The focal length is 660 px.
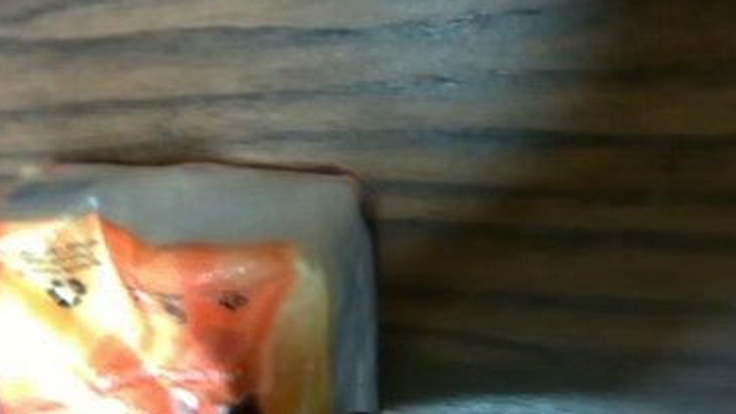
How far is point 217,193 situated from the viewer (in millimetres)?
89

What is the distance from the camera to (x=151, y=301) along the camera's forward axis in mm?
81

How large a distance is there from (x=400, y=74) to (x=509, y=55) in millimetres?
13

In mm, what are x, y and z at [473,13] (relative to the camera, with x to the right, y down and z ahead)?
(12, -23, 78)

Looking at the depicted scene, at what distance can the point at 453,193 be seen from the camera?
0.286 feet

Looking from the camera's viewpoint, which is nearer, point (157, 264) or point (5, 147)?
point (157, 264)

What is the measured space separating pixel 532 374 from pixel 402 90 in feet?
0.144

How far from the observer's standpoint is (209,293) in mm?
78

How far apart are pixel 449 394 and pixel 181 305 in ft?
0.142

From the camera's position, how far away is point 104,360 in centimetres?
8.6

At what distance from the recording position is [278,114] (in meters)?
0.089

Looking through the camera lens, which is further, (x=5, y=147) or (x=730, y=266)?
(x=5, y=147)

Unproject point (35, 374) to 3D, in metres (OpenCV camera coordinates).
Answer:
(-0.048, 0.024, 0.090)

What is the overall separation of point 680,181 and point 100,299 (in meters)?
0.073

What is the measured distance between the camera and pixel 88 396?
89 millimetres

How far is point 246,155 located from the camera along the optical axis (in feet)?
0.304

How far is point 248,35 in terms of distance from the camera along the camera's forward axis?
0.086 meters

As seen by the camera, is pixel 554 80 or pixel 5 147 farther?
pixel 5 147

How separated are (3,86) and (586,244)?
89 mm

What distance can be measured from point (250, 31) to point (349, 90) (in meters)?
0.015

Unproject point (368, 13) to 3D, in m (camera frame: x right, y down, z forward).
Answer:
(0.000, -0.024, 0.081)
